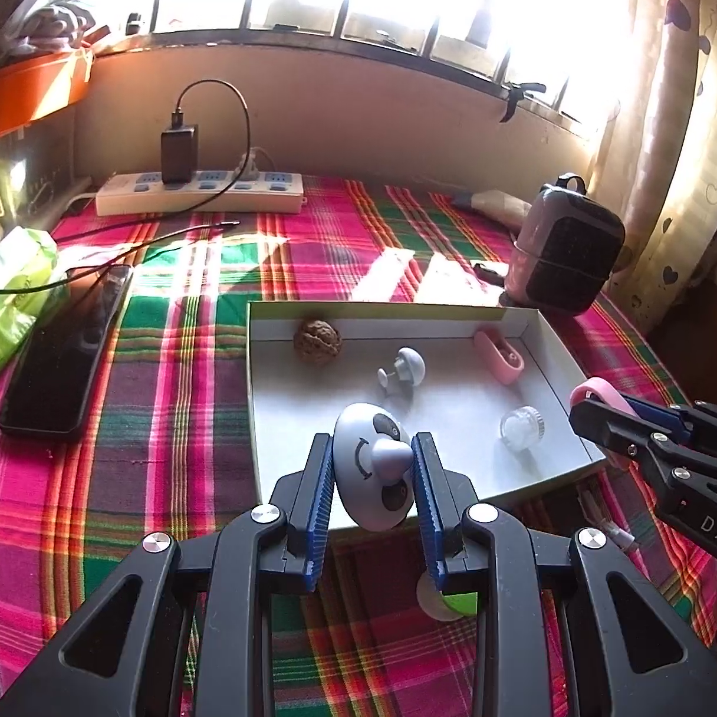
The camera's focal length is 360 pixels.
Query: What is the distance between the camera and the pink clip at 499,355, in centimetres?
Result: 26.6cm
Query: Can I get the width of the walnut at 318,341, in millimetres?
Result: 31mm
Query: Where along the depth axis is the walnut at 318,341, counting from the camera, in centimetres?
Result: 22.2cm
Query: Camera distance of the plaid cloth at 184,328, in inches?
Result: 9.2in
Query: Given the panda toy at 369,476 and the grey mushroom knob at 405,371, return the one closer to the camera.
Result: The panda toy
